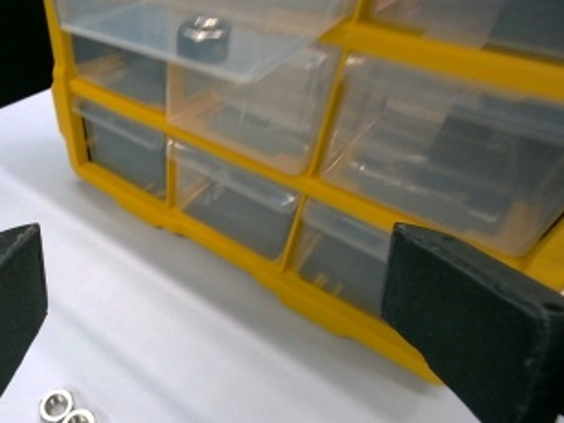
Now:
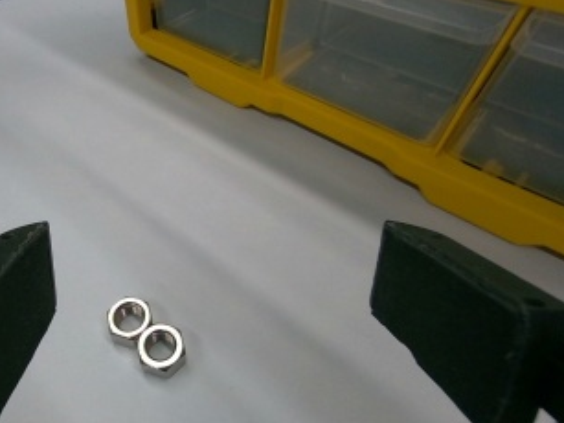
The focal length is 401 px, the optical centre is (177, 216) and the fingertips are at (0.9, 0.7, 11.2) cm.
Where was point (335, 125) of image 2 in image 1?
[217, 246]
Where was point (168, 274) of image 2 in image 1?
[88, 368]
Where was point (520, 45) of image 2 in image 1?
[306, 216]
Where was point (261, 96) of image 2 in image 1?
[167, 221]
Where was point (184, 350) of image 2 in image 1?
out of view
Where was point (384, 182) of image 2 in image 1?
[253, 290]
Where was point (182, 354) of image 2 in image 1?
out of view
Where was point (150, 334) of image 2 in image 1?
[71, 418]
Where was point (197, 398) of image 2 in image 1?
out of view
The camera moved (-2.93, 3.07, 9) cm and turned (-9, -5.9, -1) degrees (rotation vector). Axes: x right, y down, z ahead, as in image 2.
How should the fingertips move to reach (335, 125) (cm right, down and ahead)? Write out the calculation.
Same point in image 1: (217, 246)
Lens distortion: small
With the camera's turn undone = (217, 246) rotated by (9, 5.9, 1) degrees = (259, 184)
Shift in x = 259 - 335 = -76 px
Pixels from centre = 259 - 177 = 82 px
Depth = (focal length * move right - pixels from centre * move ahead) / shift = (401 * (-2.93) - 82 * 9) / (-76) = (-1174.93 - 738) / (-76) = -1912.93 / (-76) = 25.2 cm
Right of the camera = (x - centre x) * depth / focal length = (335 - 177) * 25.2 / 401 = 9.9 cm
Down from the camera = (y - centre y) * depth / focal length = (125 - 216) * 25.2 / 401 = -5.7 cm
From the fingertips = (right, down, depth) - fingertips = (9.9, -5.7, 25.2) - (0.9, 0.7, 11.2) = (9.0, -6.4, 14.0) cm
Between the fingers? no
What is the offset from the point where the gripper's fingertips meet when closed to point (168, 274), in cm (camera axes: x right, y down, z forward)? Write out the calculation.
Same point in image 1: (88, 368)
Lens distortion: small
With the camera's turn undone = (88, 368) rotated by (9, 5.9, 1) degrees = (132, 296)
Shift in x = 132 - 168 = -36 px
Pixels from centre = 132 - 177 = -45 px
Depth = (focal length * move right - pixels from centre * move ahead) / shift = (401 * (-2.93) - (-45) * 9) / (-36) = (-1174.93 - (-405)) / (-36) = -769.93 / (-36) = 21.4 cm
Right of the camera = (x - centre x) * depth / focal length = (168 - 177) * 21.4 / 401 = -0.5 cm
Down from the camera = (y - centre y) * depth / focal length = (274 - 216) * 21.4 / 401 = 3.1 cm
From the fingertips = (right, down, depth) - fingertips = (-0.5, 3.1, 21.4) - (0.9, 0.7, 11.2) = (-1.4, 2.4, 10.2) cm
Between the fingers? no
